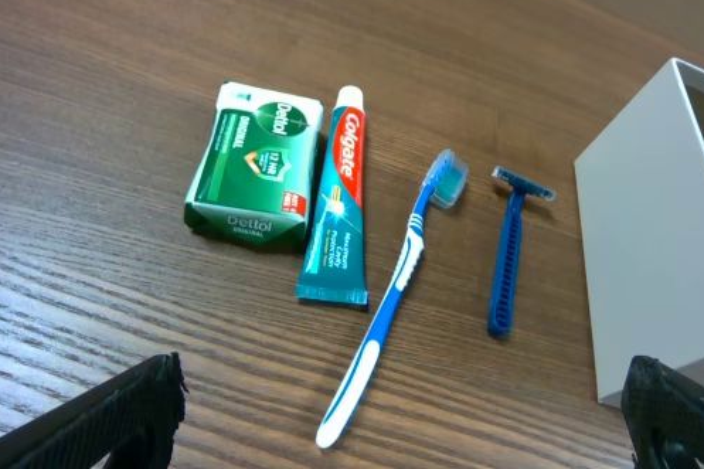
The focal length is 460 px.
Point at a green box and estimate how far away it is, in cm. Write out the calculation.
Pixel: (250, 193)
Edges: (204, 155), (311, 177)
Size in the image = sqrt((311 - 204)^2 + (177 - 155)^2) = 109 px
Real size ≈ 5.2 cm
Distance from the camera = focal length * real size / size in the image = 460 * 5.2 / 109 = 21.9 cm
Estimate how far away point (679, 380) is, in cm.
7.9
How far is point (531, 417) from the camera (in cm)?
22.6
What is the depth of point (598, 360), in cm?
25.4
